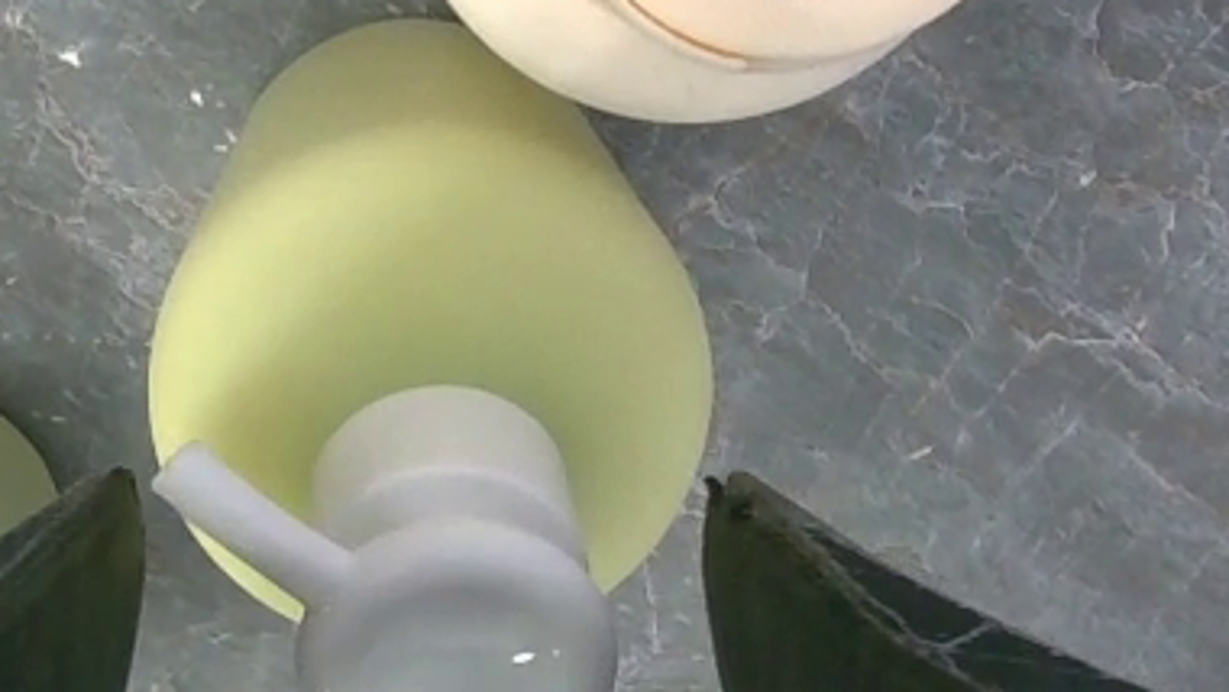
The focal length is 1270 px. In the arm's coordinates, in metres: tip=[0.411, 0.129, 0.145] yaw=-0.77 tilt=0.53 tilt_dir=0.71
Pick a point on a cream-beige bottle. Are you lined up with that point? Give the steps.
Cream-beige bottle: at (428, 383)
Going straight down, the gripper lands at: (417, 512)
Offset right in the picture ≈ 0.002 m
Offset up in the picture ≈ 0.014 m
Picture right, in the arm's axes = (cos(yaw), sin(yaw)) = (cos(-0.77), sin(-0.77)) = (0.718, -0.696)
Picture up, in the arm's axes = (-sin(yaw), cos(yaw)) = (0.696, 0.718)
Move = offset right * picture right + offset up * picture up = 0.002 * (0.718, -0.696) + 0.014 * (0.696, 0.718) = (0.011, 0.009) m
New position = tip + move = (0.411, 0.129) + (0.011, 0.009) = (0.422, 0.138) m
Distance to move = sqrt(0.011^2 + 0.009^2) = 0.014 m
Lined up (within 0.02 m)? 0.014 < 0.02, so yes
